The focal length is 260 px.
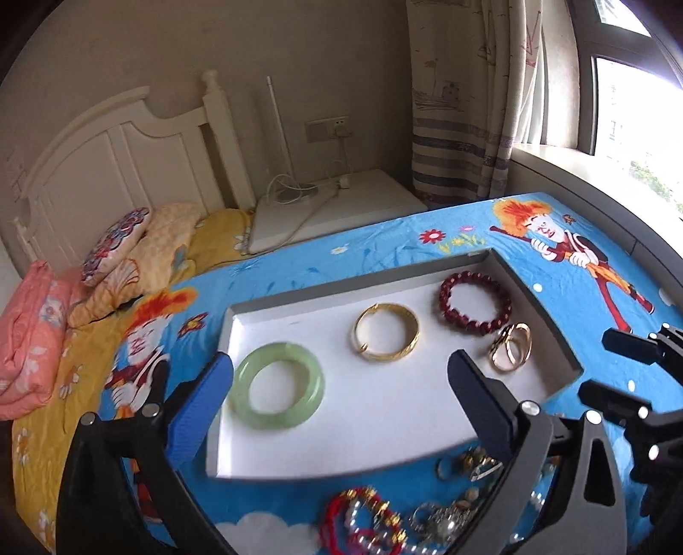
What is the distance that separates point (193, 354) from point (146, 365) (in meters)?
0.075

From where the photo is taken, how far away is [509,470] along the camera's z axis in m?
0.042

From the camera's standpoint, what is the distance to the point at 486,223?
0.351 m

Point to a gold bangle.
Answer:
(411, 341)

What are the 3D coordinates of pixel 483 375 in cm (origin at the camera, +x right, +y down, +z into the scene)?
(5.3, 3.6, 8.4)

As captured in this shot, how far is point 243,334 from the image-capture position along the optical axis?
0.257 m

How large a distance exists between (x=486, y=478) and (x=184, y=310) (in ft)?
1.222

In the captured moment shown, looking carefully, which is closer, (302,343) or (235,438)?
(235,438)

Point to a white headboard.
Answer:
(106,170)

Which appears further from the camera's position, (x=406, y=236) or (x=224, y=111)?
(x=224, y=111)

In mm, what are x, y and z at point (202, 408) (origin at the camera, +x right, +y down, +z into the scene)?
(-50, 46, 78)

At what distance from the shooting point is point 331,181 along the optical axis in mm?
967

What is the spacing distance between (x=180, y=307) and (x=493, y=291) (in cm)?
38.8

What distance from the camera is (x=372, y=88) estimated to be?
0.805 meters

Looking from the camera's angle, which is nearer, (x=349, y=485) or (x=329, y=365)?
(x=349, y=485)

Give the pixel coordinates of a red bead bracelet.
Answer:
(445, 299)

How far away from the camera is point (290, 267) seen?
33.6 centimetres

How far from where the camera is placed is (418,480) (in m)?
0.137

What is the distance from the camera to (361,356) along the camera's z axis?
0.221m

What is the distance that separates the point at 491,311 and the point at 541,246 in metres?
0.168

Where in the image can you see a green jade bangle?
[277,353]

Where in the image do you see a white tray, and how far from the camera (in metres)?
[384,430], 0.169 metres

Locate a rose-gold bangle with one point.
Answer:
[498,343]
